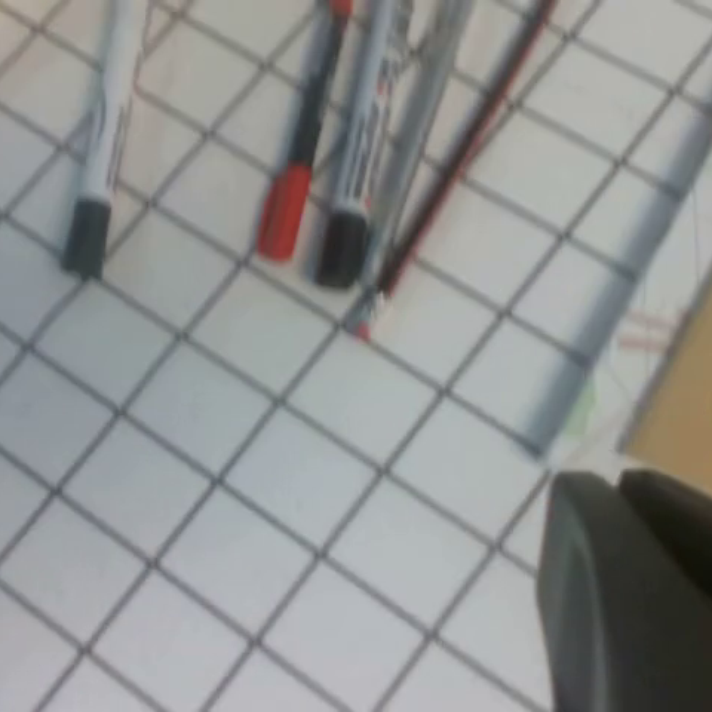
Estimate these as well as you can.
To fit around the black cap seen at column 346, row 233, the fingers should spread 0.017 m.
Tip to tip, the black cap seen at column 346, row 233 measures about 0.031 m.
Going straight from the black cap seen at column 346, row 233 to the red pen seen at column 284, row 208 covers 0.028 m.
